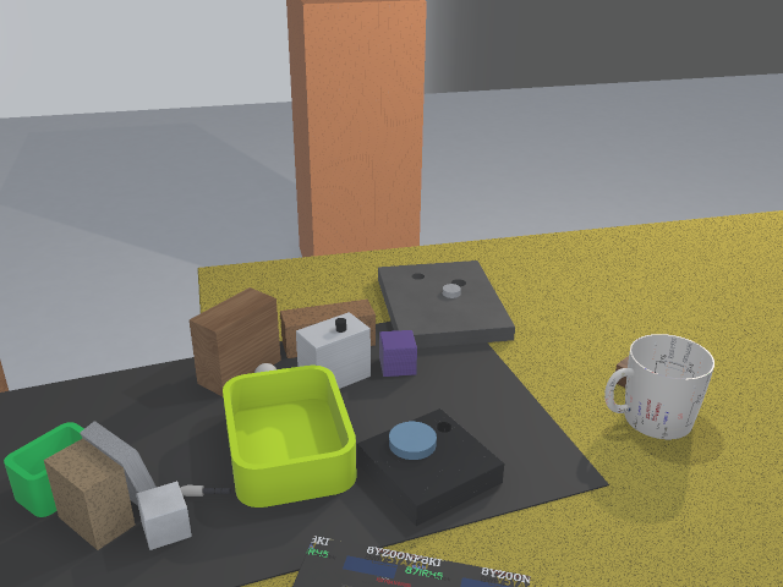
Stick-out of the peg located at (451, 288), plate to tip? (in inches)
Approx. 0.4in.
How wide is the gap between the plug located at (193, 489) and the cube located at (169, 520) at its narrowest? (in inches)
Approx. 0.7in.
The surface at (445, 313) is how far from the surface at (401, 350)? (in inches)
Approx. 5.6in.
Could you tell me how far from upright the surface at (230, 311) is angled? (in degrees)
Approx. 90°.
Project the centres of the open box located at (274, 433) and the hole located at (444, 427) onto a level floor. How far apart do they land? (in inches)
Approx. 7.1in.
